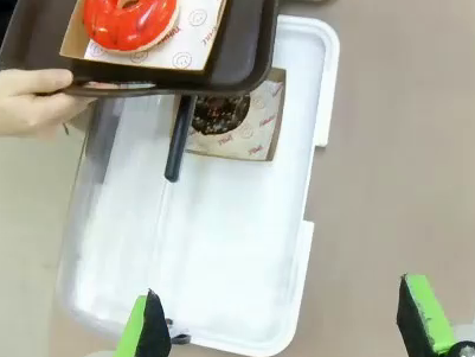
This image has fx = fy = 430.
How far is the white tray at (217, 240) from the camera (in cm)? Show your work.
Real size ≈ 29.7 cm
Edges: (86, 157), (306, 192)
Size in the image = sqrt((306 - 86)^2 + (192 - 157)^2) = 223 px
Distance from the camera = focal length * real size / size in the image = 430 * 29.7 / 223 = 57.3 cm
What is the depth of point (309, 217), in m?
0.557
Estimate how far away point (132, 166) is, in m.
0.593
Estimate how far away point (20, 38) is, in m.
0.421
